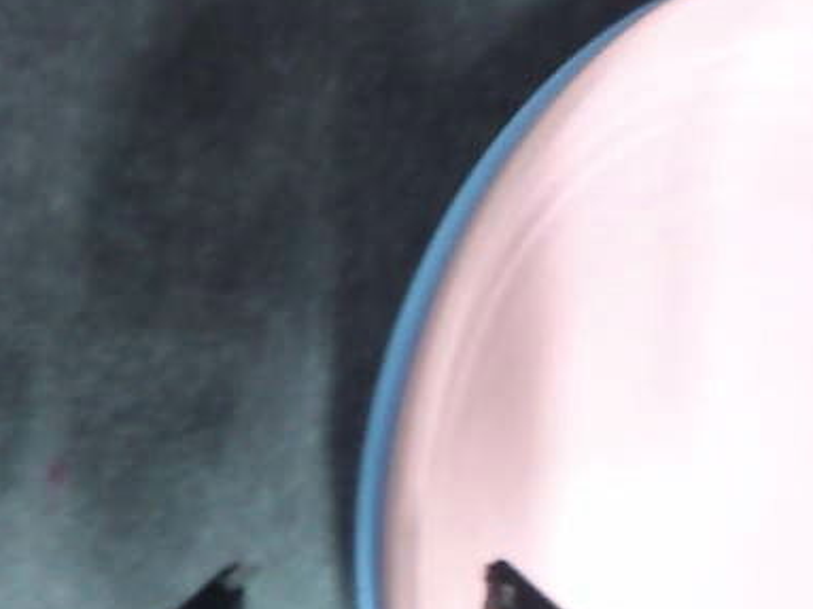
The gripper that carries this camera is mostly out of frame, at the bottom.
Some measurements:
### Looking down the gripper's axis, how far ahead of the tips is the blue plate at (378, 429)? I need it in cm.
~2.4 centimeters

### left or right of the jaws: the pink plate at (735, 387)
right

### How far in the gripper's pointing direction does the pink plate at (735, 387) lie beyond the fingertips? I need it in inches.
~2.7 inches

